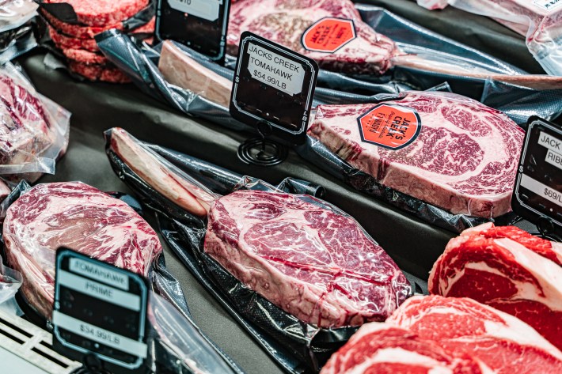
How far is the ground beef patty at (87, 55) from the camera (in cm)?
278.3
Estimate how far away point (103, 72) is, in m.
2.861
